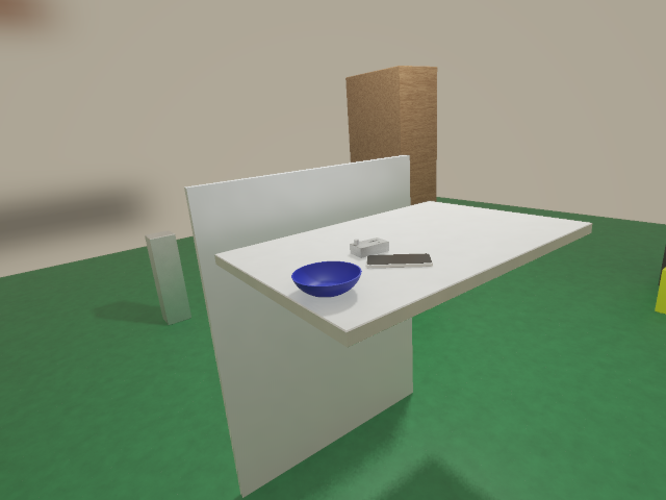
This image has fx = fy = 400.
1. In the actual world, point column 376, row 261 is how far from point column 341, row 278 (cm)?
11.8
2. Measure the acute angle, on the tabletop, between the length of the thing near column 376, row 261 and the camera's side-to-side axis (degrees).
6
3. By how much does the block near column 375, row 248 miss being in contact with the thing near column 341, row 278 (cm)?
13.0
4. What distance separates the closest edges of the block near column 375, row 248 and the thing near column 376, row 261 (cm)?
1.3
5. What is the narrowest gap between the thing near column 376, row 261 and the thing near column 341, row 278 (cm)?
7.8
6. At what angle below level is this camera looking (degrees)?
17
